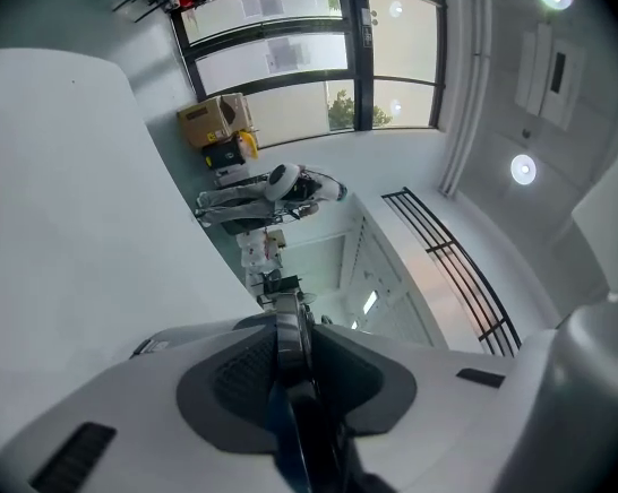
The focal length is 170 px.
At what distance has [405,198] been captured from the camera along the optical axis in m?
3.462

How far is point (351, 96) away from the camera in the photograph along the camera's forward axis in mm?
2300

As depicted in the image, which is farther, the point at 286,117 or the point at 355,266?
the point at 355,266

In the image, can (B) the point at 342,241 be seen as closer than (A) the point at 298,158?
No

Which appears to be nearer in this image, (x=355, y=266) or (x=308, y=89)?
(x=308, y=89)

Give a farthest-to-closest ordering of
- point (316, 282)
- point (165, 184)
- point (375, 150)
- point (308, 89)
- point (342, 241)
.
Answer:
point (316, 282) > point (342, 241) > point (375, 150) > point (308, 89) > point (165, 184)

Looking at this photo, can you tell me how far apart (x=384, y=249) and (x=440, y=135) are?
9.197 ft

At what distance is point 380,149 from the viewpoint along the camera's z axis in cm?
287.2

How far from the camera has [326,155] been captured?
2781 millimetres

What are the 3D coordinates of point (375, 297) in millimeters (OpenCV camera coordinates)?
(1401, 1089, 3443)

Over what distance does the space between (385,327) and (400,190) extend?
3272 millimetres

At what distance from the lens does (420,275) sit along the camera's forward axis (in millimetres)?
2185

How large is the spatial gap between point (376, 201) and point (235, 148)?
2673mm

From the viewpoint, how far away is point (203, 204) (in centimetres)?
162.4

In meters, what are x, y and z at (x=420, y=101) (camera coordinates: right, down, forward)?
(2.277, -2.856, 2.443)

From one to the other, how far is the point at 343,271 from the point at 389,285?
8.423 feet

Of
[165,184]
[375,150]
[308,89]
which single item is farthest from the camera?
[375,150]

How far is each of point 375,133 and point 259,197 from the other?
8.149ft

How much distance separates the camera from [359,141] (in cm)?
270.8

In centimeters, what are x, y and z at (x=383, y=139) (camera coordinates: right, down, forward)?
(140.1, -196.7, 273.5)

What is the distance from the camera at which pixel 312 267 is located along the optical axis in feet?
17.529

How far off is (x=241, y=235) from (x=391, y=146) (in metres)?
3.222

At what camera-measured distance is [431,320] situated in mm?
1877
